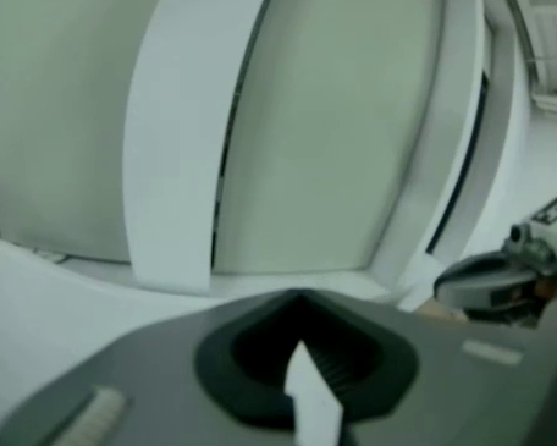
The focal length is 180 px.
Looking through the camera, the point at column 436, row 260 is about 1.161 m away.
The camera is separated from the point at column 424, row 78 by 0.504 m.
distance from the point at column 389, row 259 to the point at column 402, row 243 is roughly 0.110 m
